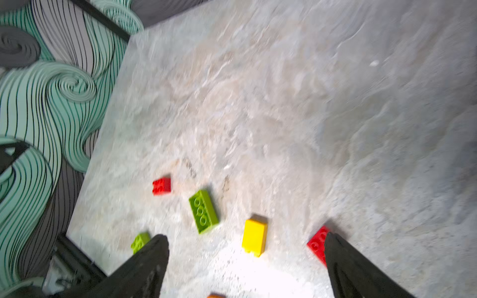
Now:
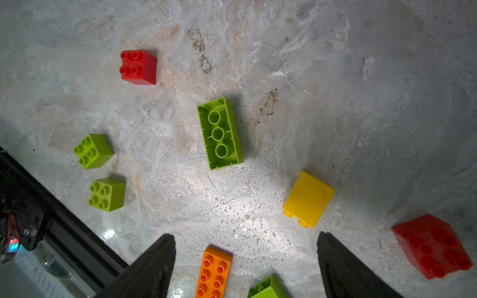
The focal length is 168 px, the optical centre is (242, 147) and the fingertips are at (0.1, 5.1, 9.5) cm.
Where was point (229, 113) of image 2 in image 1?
[204, 197]
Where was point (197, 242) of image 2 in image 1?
[203, 293]
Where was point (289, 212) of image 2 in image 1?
[247, 249]
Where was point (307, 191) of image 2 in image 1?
[251, 231]
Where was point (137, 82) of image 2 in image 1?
[162, 194]
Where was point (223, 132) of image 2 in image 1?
[202, 209]
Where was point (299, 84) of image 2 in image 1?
[237, 169]
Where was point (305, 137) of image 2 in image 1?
[247, 198]
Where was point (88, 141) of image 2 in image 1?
[138, 238]
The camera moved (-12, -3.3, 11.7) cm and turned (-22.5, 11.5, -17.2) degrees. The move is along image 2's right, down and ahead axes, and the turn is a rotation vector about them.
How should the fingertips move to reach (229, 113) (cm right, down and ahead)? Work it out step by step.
Same point in image 1: (204, 197)
Lens distortion: small
Without the rotation = (204, 197) rotated by (22.5, -11.5, 17.2) degrees = (164, 112)
Parallax in x = 164 - 229 = -65 px
Pixels from centre = 164 - 242 = -78 px
Depth = (focal length · move right - pixels from centre · move ahead) / parallax = (168 · (-12) - (-78) · 11.7) / (-65) = (-2016 - (-912.6)) / (-65) = -1103.4 / (-65) = 17.0 cm
Right of the camera ≈ -1.3 cm
Down from the camera ≈ -3.3 cm
From the fingertips = (right, down, depth) - fingertips = (-1.3, -3.3, 17.0) - (0.1, 5.1, 9.5) = (-1.4, -8.4, 7.5) cm
If I closed now, would that point be between the fingertips? no
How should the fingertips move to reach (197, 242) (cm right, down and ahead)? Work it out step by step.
Same point in image 1: (203, 293)
Lens distortion: small, but non-square pixels can throw off triangulation
Estimated depth ≈ 19.8 cm
Right of the camera ≈ -5.4 cm
Down from the camera ≈ 10.5 cm
From the fingertips = (right, down, depth) - fingertips = (-5.4, 10.5, 19.8) - (0.1, 5.1, 9.5) = (-5.5, 5.4, 10.3) cm
If I closed now, would that point be between the fingertips? no
